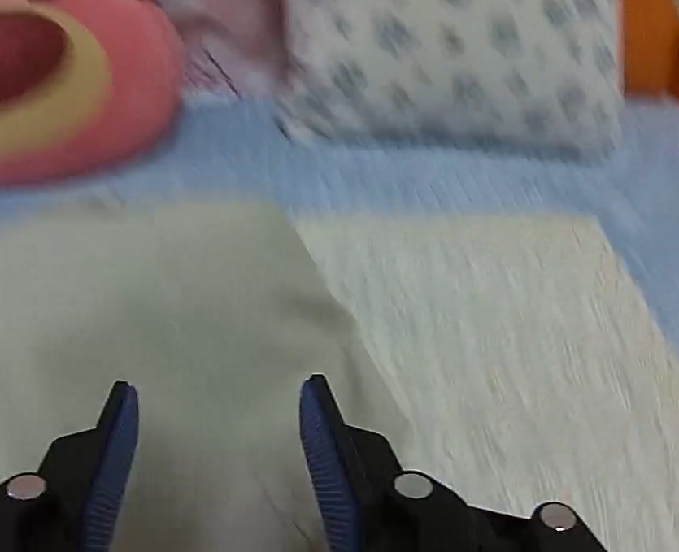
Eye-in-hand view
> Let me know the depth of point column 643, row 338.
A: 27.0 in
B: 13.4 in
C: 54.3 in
B
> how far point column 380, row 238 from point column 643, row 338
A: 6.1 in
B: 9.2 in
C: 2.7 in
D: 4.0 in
B
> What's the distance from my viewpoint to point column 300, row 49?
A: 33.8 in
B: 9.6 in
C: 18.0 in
C
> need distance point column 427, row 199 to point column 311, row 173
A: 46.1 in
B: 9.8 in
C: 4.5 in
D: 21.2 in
C
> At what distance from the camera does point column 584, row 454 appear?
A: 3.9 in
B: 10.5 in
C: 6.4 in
B
